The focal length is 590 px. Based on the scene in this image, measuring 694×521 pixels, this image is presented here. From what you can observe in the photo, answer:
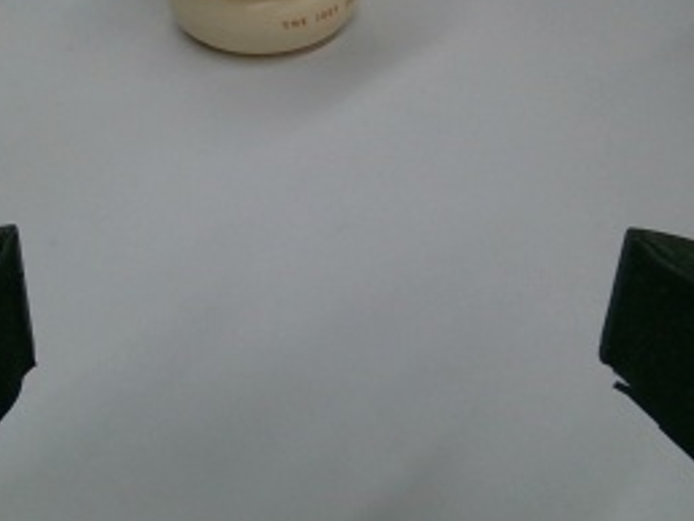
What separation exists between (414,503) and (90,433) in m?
0.096

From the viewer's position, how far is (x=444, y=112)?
0.276m

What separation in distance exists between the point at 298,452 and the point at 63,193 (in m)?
0.144

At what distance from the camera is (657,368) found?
87 millimetres

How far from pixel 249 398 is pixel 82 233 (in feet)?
0.316

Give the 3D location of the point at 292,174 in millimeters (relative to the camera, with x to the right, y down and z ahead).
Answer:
(-23, -36, 244)

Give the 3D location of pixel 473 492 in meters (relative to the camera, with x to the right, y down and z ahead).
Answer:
(0.034, 0.064, 0.169)

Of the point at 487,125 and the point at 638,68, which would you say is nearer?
the point at 487,125

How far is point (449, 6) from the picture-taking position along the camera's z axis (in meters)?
0.337

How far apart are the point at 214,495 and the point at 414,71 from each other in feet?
0.720

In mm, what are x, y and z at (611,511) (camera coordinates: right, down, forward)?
(71, 68, 169)

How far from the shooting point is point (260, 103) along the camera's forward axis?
273 mm

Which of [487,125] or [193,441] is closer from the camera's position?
[193,441]

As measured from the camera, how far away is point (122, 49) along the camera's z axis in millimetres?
297

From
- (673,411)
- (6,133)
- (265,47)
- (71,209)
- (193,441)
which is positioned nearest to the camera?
(673,411)

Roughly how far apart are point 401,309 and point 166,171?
115 millimetres

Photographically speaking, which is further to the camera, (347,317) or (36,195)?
(36,195)

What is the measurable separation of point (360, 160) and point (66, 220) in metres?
0.123

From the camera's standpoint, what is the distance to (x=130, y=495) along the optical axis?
0.159m

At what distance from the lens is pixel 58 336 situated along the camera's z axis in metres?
0.187

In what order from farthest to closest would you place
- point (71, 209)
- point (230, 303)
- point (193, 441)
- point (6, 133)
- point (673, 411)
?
point (6, 133), point (71, 209), point (230, 303), point (193, 441), point (673, 411)

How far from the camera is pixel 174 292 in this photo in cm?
20.3

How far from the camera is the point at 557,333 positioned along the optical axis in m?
0.204
